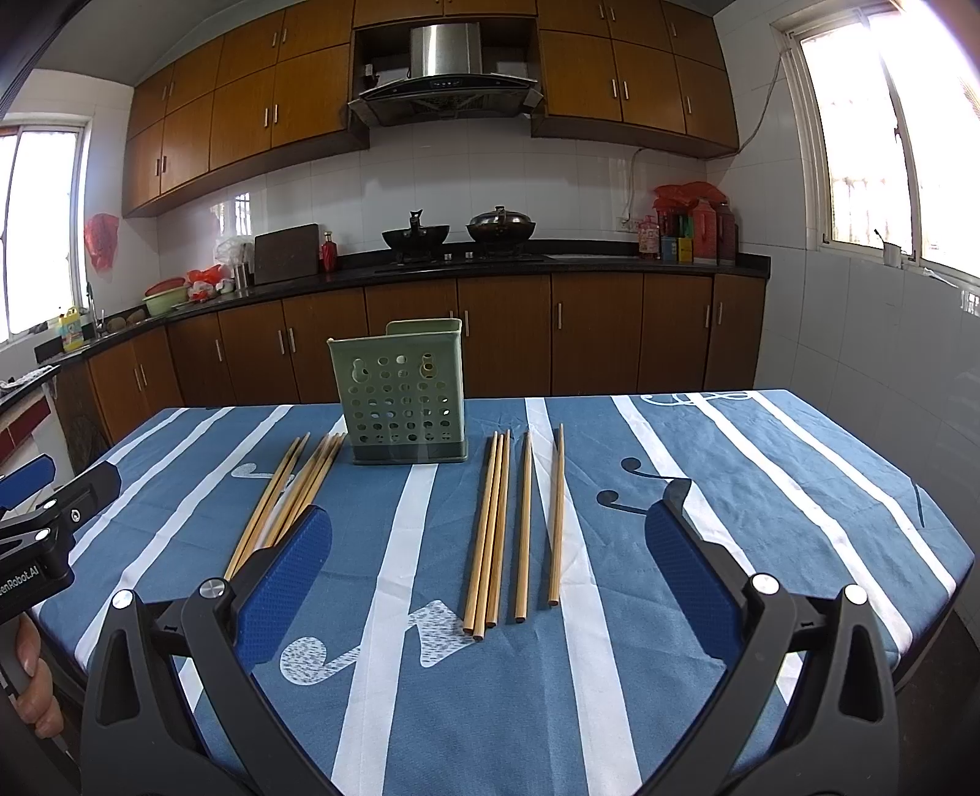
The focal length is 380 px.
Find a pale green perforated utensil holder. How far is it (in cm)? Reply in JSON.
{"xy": [399, 382], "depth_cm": 37.0}
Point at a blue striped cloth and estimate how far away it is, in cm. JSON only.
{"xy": [569, 700], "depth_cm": 16.1}
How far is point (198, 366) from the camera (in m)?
1.49
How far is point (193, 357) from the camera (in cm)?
146.8
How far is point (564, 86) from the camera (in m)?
1.30
